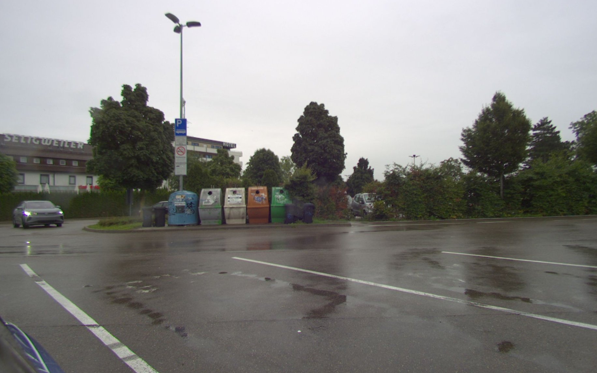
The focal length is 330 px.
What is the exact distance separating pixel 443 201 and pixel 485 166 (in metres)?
3.28

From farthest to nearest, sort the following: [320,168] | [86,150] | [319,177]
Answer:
[86,150]
[319,177]
[320,168]

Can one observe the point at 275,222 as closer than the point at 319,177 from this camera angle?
Yes

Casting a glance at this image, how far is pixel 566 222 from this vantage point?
17176mm

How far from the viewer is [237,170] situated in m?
32.0

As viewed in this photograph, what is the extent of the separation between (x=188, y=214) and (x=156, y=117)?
275 inches

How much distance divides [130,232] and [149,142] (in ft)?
17.8

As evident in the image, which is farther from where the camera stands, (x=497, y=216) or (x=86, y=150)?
(x=86, y=150)

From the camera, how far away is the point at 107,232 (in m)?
14.1

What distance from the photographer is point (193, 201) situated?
15.2 metres

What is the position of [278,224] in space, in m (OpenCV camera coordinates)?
(-0.93, 1.72, 15.14)

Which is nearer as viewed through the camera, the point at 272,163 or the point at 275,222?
the point at 275,222

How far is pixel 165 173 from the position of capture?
60.6 ft

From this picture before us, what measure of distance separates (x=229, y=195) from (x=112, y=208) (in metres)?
28.5

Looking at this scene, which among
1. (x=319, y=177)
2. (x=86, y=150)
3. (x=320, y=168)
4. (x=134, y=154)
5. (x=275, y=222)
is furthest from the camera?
(x=86, y=150)

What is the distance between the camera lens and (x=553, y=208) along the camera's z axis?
17127mm

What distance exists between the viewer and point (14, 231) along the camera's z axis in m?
16.5

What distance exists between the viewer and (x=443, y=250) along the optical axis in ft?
54.3

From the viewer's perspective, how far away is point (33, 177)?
165ft

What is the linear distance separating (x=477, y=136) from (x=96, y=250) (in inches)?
712

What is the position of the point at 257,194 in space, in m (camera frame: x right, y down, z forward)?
(-1.96, 0.39, 15.47)

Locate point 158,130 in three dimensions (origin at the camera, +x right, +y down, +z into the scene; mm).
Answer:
(-7878, -3044, 18163)

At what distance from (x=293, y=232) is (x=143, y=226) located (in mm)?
7173
